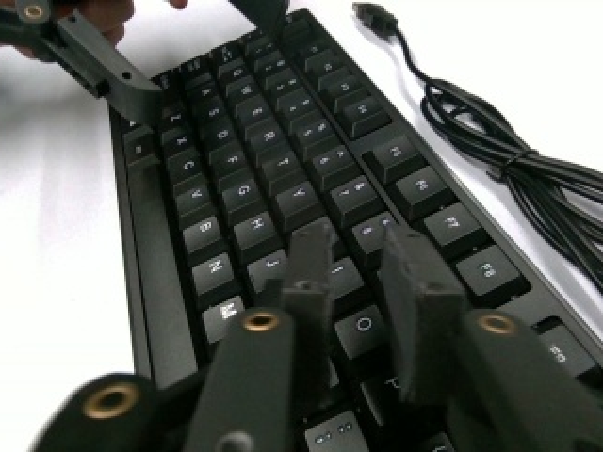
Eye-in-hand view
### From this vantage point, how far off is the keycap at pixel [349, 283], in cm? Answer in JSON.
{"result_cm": 13.0}

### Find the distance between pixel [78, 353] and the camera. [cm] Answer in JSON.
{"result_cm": 16.3}

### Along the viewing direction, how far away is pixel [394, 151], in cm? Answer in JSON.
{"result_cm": 15.4}

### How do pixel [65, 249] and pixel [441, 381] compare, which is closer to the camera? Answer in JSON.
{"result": "pixel [441, 381]"}

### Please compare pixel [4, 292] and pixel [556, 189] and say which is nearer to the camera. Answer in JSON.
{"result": "pixel [556, 189]"}

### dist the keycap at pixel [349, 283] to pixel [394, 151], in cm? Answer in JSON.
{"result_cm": 5.6}

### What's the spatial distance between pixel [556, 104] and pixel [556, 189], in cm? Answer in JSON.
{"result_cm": 5.5}

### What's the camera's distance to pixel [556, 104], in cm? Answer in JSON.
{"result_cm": 17.7}

